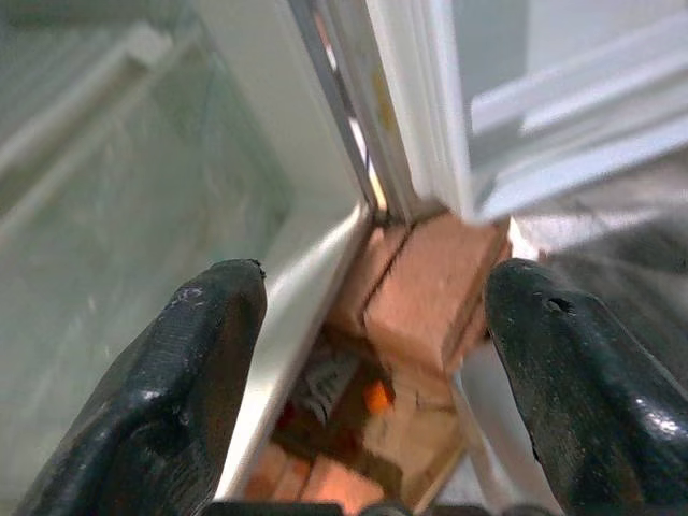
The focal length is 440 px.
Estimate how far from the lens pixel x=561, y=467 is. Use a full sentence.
The depth of pixel x=561, y=467 is 2.8 in.
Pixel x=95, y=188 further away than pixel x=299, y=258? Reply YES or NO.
NO
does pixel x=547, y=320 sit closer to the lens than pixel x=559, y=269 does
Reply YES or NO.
YES
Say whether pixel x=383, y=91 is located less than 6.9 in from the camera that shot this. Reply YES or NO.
NO
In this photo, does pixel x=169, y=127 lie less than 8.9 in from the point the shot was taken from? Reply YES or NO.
NO
